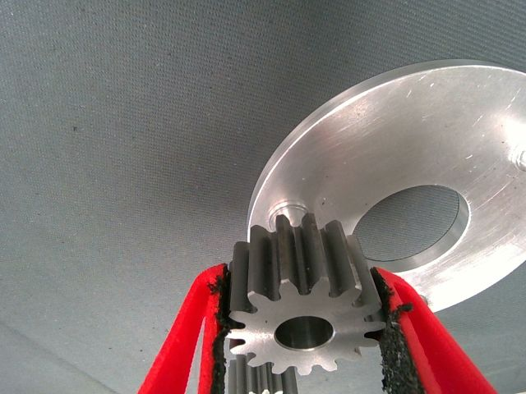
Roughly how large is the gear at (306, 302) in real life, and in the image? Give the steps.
True size ≈ 4.7 cm
Opposite edges: (305, 374), (309, 213)
Size in the image = sqrt((309 - 305)^2 + (374 - 213)^2) = 161 px
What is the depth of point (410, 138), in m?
0.109
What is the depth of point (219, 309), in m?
0.077
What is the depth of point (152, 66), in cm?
9.4
